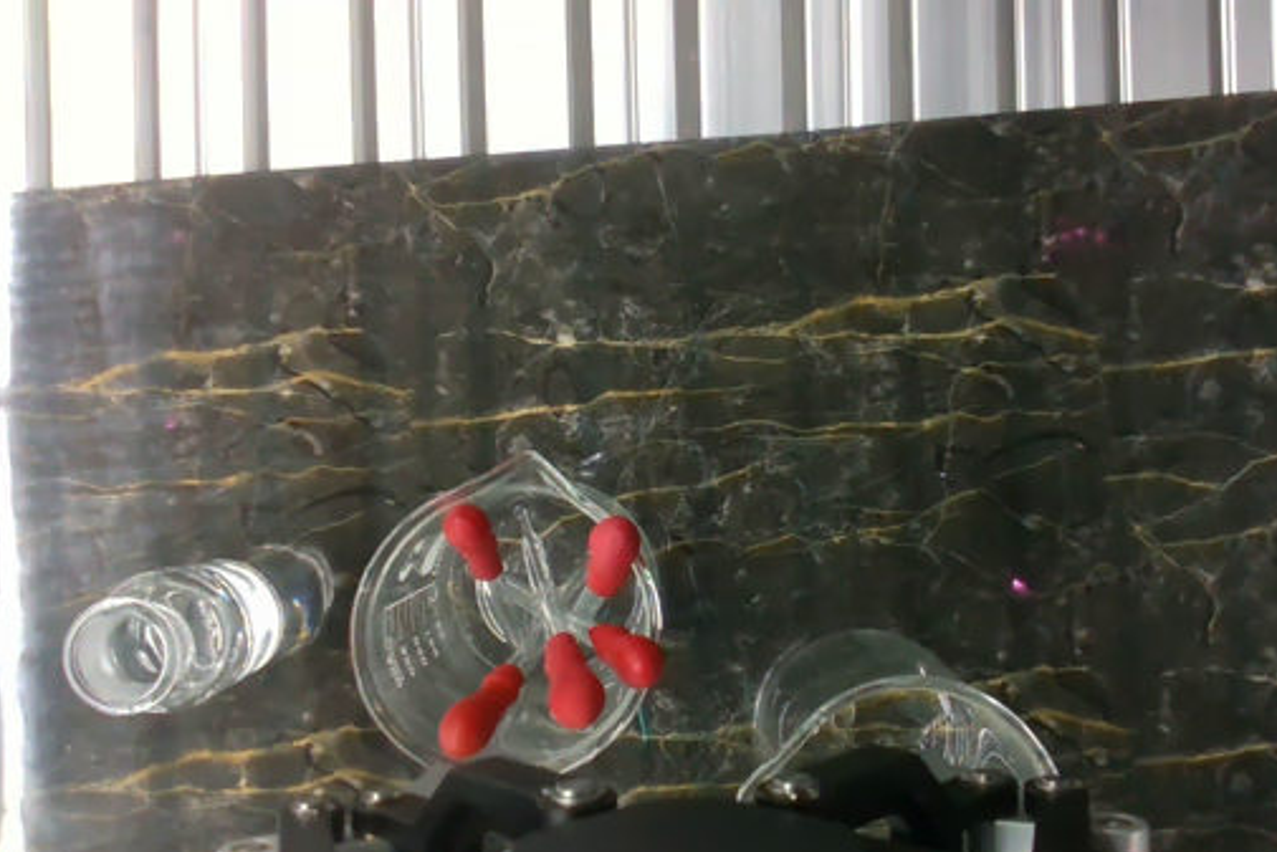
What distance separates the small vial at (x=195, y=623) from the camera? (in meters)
0.359 meters.
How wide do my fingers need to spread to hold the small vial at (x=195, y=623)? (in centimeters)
4.2 centimeters.
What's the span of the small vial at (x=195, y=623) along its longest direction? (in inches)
3.7 inches.
